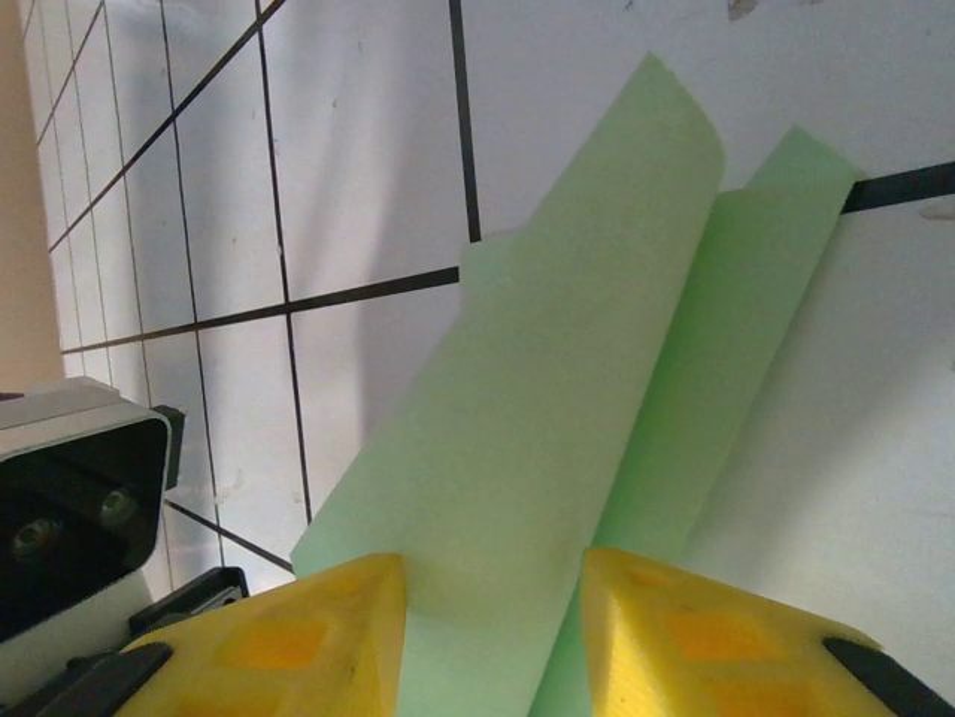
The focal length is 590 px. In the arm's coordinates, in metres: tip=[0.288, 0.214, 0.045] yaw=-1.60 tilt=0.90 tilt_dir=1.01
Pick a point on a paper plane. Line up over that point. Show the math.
Paper plane: at (575, 389)
Spot straight below the gripper: (490, 582)
Offset right in the image ≈ 0.014 m
Offset up in the image ≈ 0.031 m
Image right, in the arm's axes = (cos(yaw), sin(yaw)) = (cos(-1.60), sin(-1.60)) = (-0.029, -1.000)
Image up, in the arm's axes = (-sin(yaw), cos(yaw)) = (1.000, -0.029)
Move = offset right * image right + offset up * image up = 0.014 * (-0.029, -1.000) + 0.031 * (1.000, -0.029) = (0.031, -0.015) m
New position = tip + move = (0.288, 0.214) + (0.031, -0.015) = (0.319, 0.199) m
Distance to move = sqrt(0.031^2 + (-0.015)^2) = 0.034 m
Lined up before moving (within 0.02 m)? 0.034 >= 0.02, so no
